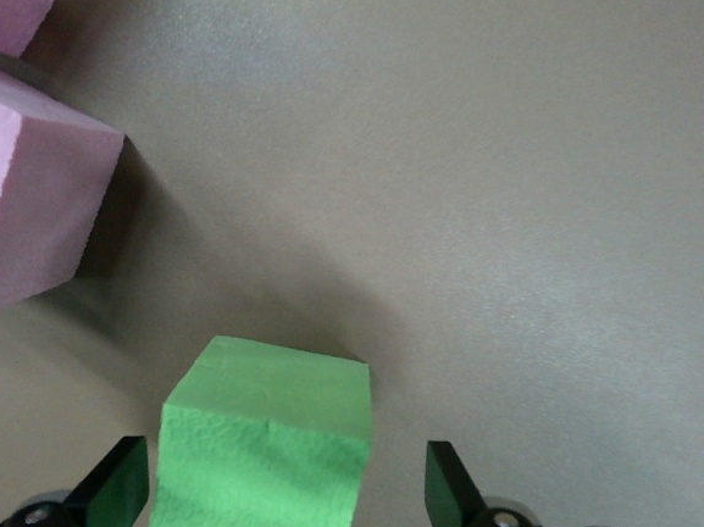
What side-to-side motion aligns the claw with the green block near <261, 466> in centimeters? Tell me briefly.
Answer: Maybe 0.5 centimetres to the left.
